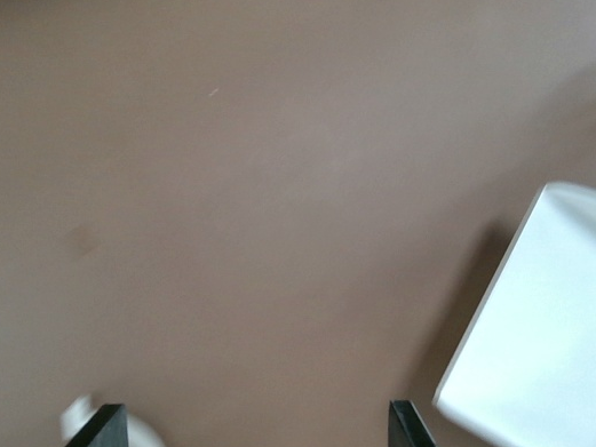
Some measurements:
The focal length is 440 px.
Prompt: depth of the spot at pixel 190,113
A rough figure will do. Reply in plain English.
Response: 49 cm, roughly.

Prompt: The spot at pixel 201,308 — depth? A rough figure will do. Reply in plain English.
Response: Roughly 47 cm from the viewpoint.

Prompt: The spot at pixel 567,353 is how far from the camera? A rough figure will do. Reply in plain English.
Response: It's about 53 cm away.

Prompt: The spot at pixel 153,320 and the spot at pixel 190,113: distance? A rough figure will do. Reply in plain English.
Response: I'd say 23 cm.

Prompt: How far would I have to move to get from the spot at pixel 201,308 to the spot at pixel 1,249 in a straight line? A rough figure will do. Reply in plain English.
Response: That's roughly 21 cm.

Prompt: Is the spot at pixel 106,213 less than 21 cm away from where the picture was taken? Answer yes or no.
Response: no

